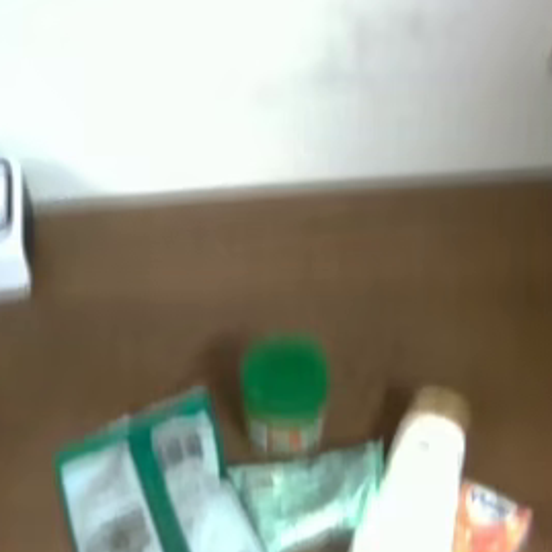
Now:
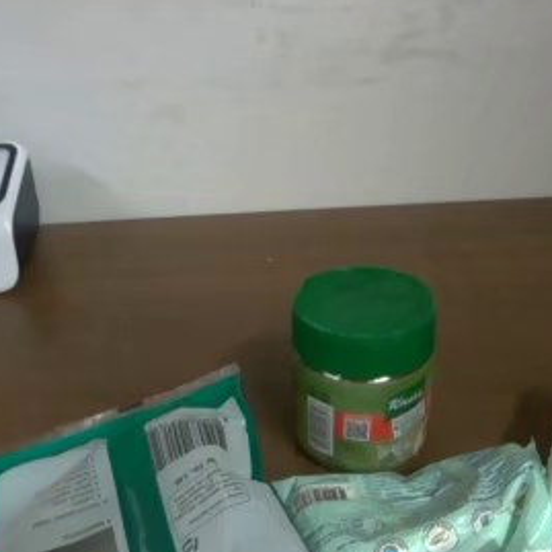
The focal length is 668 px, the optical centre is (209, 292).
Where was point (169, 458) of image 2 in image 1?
[170, 463]
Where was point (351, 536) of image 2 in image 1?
[275, 514]
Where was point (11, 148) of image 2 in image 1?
[6, 163]
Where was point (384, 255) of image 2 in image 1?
[308, 246]
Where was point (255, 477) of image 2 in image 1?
[221, 474]
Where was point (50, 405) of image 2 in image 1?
[78, 401]
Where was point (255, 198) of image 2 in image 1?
[207, 181]
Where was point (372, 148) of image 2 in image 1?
[301, 146]
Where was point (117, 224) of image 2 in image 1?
[95, 204]
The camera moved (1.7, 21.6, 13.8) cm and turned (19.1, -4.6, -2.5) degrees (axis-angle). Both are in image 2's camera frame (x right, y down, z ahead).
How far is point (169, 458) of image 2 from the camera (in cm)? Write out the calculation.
In image 1: (170, 463)
Lens distortion: small
Without the rotation = (170, 463) rotated by (-19.1, 4.6, 2.5) degrees = (208, 732)
Shift in y = 732 − 458 = 274 px
Pixels from centre = 732 − 292 = 440 px
Depth = (focal length × move down − pixels from centre × move ahead) ÷ shift = (668 × 21.6 − 440 × 13.8) ÷ 274 = (14428.8 − 6072) ÷ 274 = 8356.8 ÷ 274 = 30.5 cm
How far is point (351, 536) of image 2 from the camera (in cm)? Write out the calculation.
In image 1: (275, 514)
Lens distortion: small
Without the rotation = (275, 514) rotated by (-19.1, 4.6, 2.5) degrees = (331, 814)
Shift in y = 814 − 536 = 278 px
Pixels from centre = 814 − 292 = 522 px
Depth = (focal length × move down − pixels from centre × move ahead) ÷ shift = (668 × 21.6 − 522 × 13.8) ÷ 278 = (14428.8 − 7203.6) ÷ 278 = 7225.2 ÷ 278 = 26.0 cm
